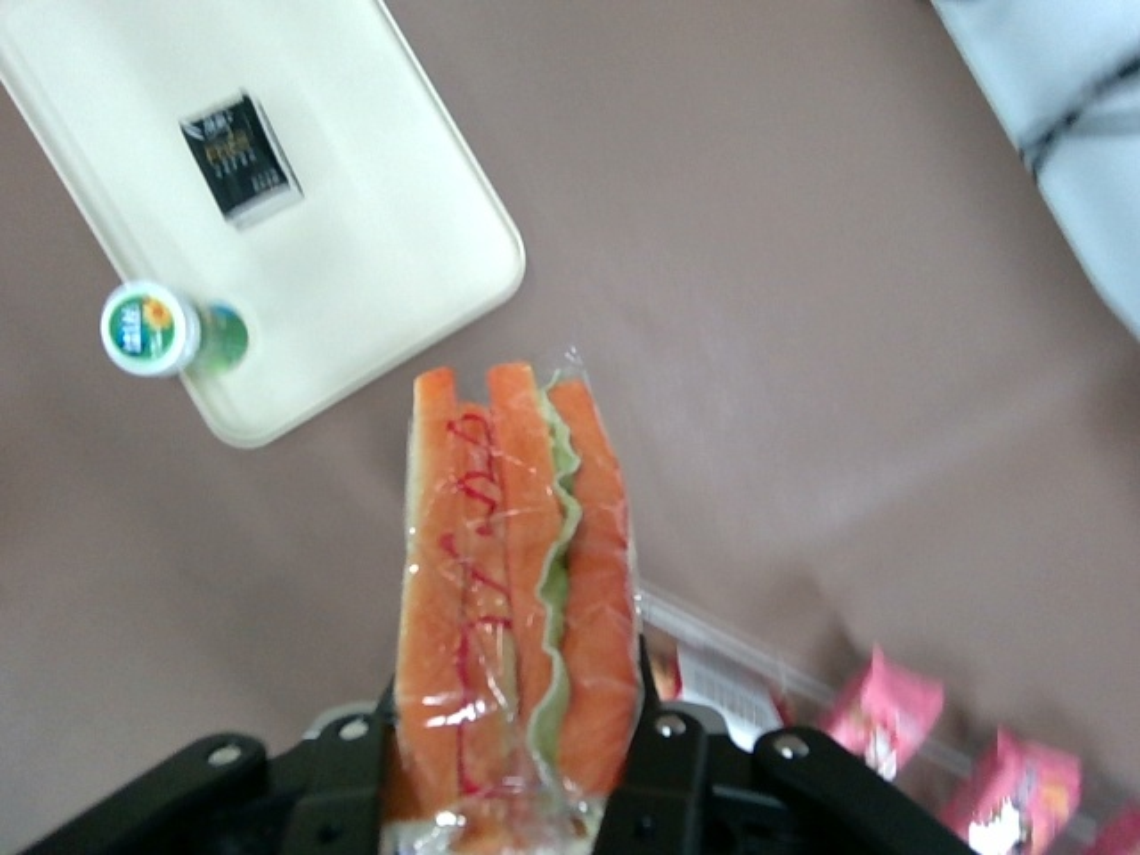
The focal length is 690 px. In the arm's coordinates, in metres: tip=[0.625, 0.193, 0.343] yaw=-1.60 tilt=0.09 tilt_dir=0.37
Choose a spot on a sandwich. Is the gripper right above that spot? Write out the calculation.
Sandwich: at (513, 606)
Spot straight below the gripper: (534, 664)
Offset right in the image: about 0.000 m
Offset up in the image: about 0.023 m
Image right, in the arm's axes = (cos(yaw), sin(yaw)) = (cos(-1.60), sin(-1.60)) = (-0.029, -1.000)
Image up, in the arm's axes = (-sin(yaw), cos(yaw)) = (1.000, -0.029)
Move = offset right * image right + offset up * image up = 0.000 * (-0.029, -1.000) + 0.023 * (1.000, -0.029) = (0.023, -0.001) m
New position = tip + move = (0.625, 0.193) + (0.023, -0.001) = (0.648, 0.192) m
Distance to move = sqrt(0.023^2 + (-0.001)^2) = 0.023 m
Lined up (within 0.02 m)? 0.023 >= 0.02, so no
